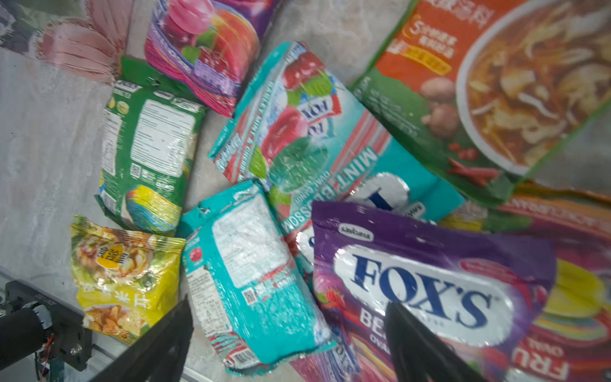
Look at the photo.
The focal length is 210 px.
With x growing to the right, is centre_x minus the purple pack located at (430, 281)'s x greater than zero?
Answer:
No
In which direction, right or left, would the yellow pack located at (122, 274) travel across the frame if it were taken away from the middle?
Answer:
Left
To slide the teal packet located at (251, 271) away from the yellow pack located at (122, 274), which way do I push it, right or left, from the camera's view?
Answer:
Right
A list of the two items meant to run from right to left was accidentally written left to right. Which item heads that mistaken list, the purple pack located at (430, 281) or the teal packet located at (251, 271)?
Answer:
The teal packet
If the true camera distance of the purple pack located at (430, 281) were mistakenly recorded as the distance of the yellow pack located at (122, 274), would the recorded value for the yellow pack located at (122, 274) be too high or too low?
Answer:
Too low
